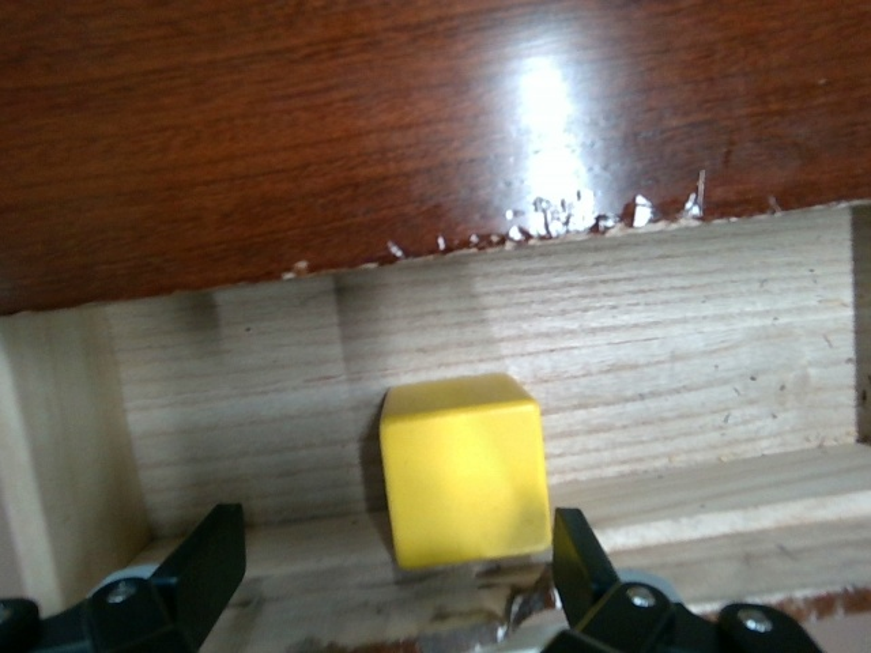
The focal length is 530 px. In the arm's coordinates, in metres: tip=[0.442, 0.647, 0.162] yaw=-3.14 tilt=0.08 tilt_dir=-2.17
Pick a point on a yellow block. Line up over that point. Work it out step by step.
Yellow block: pixel (466, 471)
Where the gripper would land: (404, 520)
Gap right in the picture ≈ 0.019 m
Gap up in the picture ≈ 0.017 m
Picture right, in the arm's axes = (cos(yaw), sin(yaw)) = (cos(-3.14), sin(-3.14)) = (-1.000, -0.002)
Picture up, in the arm's axes = (-sin(yaw), cos(yaw)) = (0.002, -1.000)
Move = gap right * picture right + gap up * picture up = 0.019 * (-1.000, -0.002) + 0.017 * (0.002, -1.000) = (-0.019, -0.017) m
New position = tip + move = (0.442, 0.647) + (-0.019, -0.017) = (0.423, 0.630) m
Length of the move = sqrt((-0.019)^2 + (-0.017)^2) = 0.025 m
Lined up already (within 0.02 m)? 0.025 >= 0.02, so no
